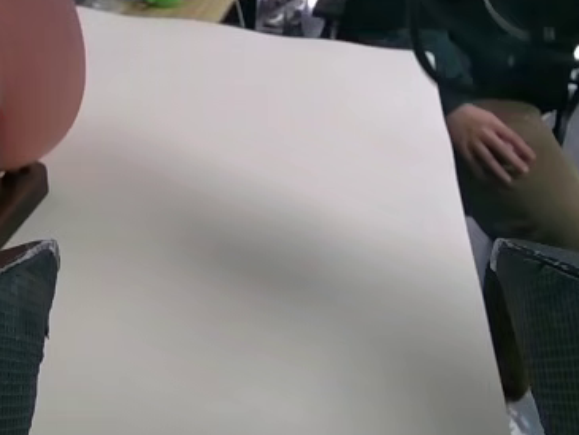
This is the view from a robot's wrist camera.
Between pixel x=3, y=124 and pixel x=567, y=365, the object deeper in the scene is pixel x=3, y=124.
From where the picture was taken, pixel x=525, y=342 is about 0.10 meters away.
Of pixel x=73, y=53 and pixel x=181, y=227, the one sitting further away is pixel x=181, y=227.
